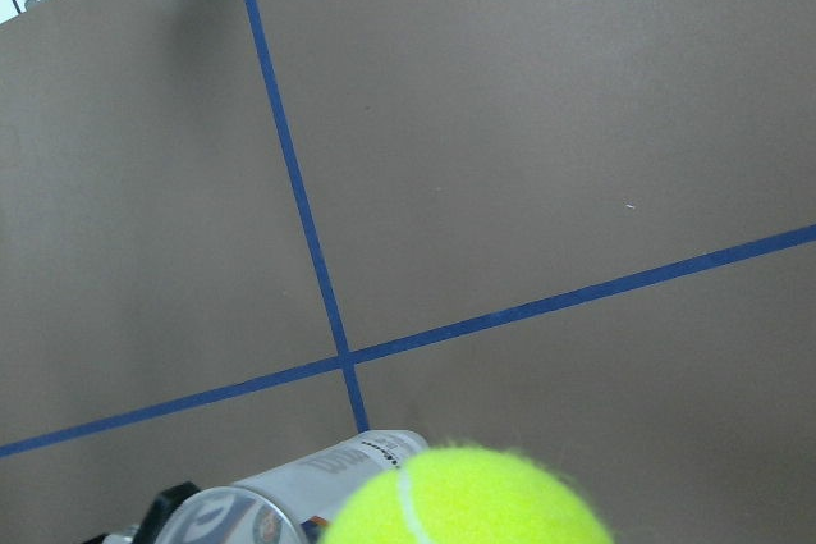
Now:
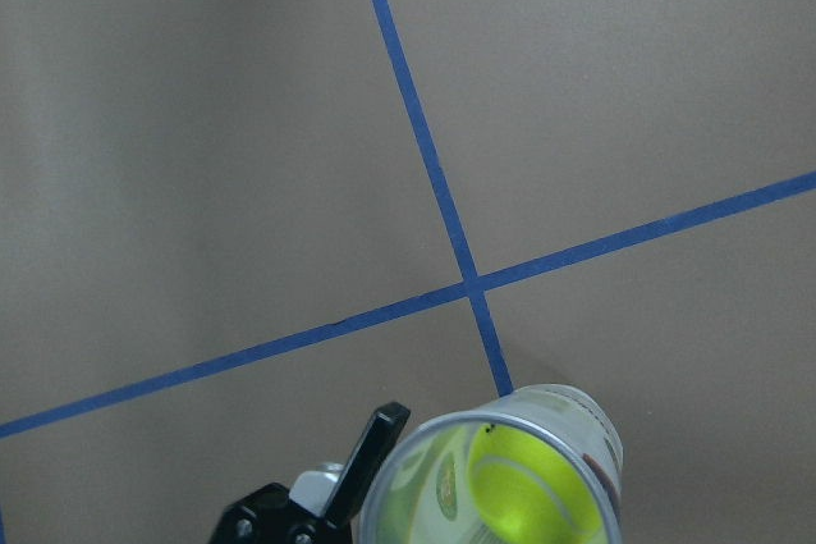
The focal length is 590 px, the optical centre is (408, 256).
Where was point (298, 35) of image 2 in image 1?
[264, 141]
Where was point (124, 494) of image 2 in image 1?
[132, 512]
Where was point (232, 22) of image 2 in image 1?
[212, 129]
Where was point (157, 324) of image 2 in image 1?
[156, 376]
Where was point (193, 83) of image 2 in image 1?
[183, 179]
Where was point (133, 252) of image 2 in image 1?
[137, 317]
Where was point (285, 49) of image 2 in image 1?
[254, 153]
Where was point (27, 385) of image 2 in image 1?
[58, 422]
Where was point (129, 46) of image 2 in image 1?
[133, 147]
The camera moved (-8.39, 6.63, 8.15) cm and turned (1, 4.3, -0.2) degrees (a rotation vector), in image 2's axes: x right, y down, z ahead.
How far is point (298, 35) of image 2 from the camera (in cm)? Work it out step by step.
Same point in image 1: (264, 141)
Lens distortion: small
Without the rotation = (264, 141) rotated by (-1, -4.3, 0.2) degrees = (217, 149)
Shift in y = 149 - 35 = 114 px
Pixels from centre = 149 - 256 = -107 px
Depth = (focal length × move down - pixels from centre × move ahead) / shift = (590 × 6.63 - (-107) × 8.15) / 114 = (3911.7 - (-872.05)) / 114 = 4783.75 / 114 = 42.0 cm
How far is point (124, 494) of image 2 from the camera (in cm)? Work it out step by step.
Same point in image 1: (132, 512)
Lens distortion: small
Without the rotation = (132, 512) rotated by (-1, -4.3, 0.2) degrees = (72, 534)
Shift in x = 72 - 124 = -52 px
Pixels from centre = 72 - 408 = -336 px
Depth = (focal length × move right - pixels from centre × move ahead) / shift = (590 × (-8.39) - (-336) × 8.15) / (-52) = (-4950.1 - (-2738.4)) / (-52) = -2211.7 / (-52) = 42.5 cm
